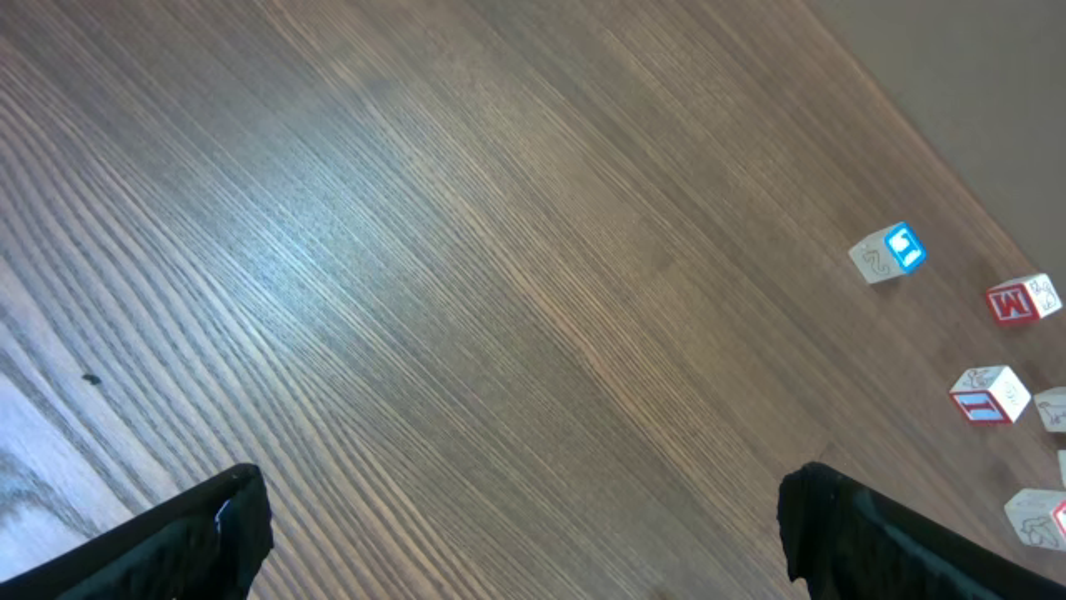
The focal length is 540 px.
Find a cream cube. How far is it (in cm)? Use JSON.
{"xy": [1035, 509], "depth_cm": 38.1}
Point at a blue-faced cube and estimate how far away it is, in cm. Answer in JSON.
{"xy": [890, 252], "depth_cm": 38.3}
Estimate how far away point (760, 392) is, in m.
0.357
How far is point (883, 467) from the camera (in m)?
0.371
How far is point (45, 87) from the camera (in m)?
0.277
